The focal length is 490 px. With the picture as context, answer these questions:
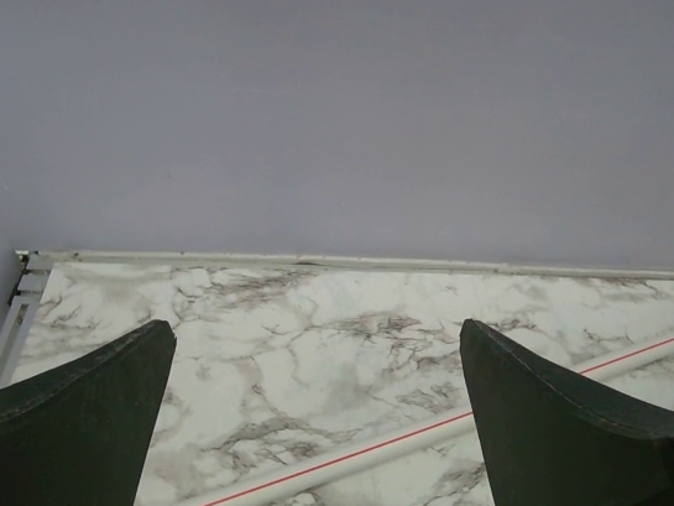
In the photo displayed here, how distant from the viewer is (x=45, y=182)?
502 mm

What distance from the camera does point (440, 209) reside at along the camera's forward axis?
0.544 m

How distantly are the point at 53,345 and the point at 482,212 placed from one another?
1.608 feet

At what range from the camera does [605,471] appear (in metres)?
0.067

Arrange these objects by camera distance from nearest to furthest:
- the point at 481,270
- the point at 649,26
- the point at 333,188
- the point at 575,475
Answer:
the point at 575,475, the point at 649,26, the point at 333,188, the point at 481,270

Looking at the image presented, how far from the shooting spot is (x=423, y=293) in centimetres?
59.2

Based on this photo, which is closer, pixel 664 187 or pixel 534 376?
pixel 534 376

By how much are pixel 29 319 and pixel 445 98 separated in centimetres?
49.5

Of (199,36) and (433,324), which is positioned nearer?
(199,36)

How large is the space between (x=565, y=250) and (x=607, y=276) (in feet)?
0.265

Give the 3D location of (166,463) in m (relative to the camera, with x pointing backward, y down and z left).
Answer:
(-0.450, 0.199, 0.162)

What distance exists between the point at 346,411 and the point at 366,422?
23 millimetres

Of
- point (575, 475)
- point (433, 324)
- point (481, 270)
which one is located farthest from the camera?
point (481, 270)

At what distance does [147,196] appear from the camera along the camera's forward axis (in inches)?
20.52

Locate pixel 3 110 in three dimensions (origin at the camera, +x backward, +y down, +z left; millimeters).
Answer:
(-429, -126, 295)

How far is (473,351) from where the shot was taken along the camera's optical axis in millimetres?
135

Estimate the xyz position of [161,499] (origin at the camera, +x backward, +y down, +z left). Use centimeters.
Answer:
(-43.2, 22.5, 16.0)

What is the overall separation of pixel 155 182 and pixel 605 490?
50.4 centimetres

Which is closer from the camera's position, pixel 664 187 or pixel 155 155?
pixel 155 155

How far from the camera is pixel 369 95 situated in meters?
0.423

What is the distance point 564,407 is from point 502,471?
1.55 inches

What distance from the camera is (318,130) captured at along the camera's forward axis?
0.453m

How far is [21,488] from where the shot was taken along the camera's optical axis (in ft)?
0.257
